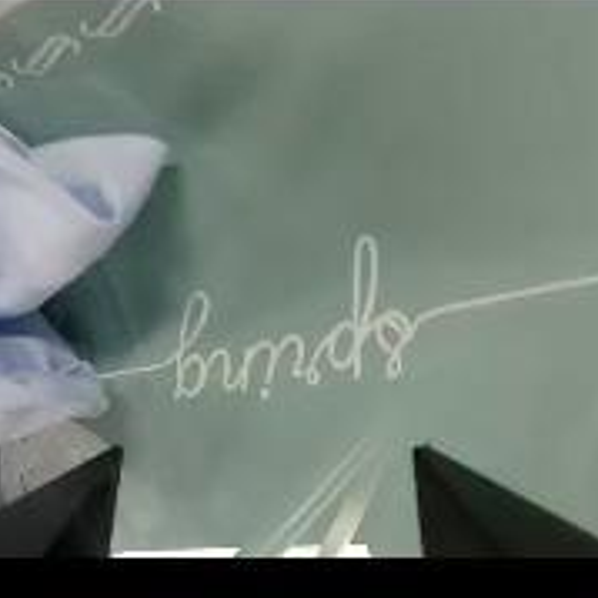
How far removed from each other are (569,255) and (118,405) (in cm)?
18.2

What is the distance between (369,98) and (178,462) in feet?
0.522

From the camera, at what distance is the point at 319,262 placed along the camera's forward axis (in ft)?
0.814

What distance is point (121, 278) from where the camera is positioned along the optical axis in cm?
28.7

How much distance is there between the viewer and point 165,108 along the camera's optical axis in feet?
0.839

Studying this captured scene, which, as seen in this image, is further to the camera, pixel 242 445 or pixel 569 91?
pixel 242 445

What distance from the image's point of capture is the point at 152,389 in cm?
29.5

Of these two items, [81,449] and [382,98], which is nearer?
[382,98]

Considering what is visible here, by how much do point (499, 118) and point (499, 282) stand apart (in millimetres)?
46

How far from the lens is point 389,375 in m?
0.247

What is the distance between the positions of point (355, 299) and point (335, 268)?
0.012m

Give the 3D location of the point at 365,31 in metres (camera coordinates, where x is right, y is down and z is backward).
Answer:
(0.019, -0.076, -0.221)

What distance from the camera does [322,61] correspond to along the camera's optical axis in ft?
0.748

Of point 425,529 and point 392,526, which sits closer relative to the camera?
point 425,529

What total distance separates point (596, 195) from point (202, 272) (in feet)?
0.426

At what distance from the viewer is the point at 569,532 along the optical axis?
0.471 ft

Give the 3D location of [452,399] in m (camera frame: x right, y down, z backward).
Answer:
(0.048, 0.031, -0.241)

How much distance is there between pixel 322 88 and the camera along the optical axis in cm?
23.1

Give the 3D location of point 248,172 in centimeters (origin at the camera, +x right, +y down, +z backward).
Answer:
(-1.6, -4.1, -25.0)

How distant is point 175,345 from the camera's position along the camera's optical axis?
0.933 ft

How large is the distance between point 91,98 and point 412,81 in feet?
0.379
